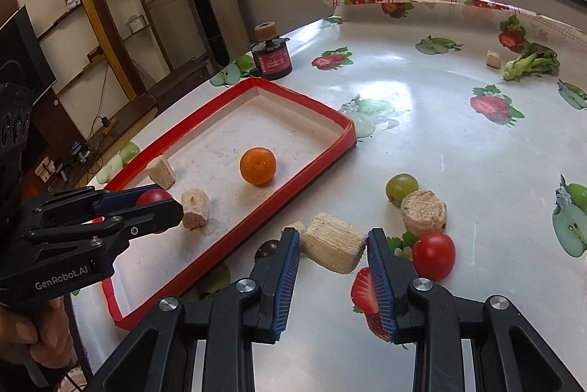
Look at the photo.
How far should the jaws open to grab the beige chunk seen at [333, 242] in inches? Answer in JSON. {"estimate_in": 1.1}
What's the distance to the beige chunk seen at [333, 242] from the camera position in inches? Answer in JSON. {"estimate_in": 4.5}
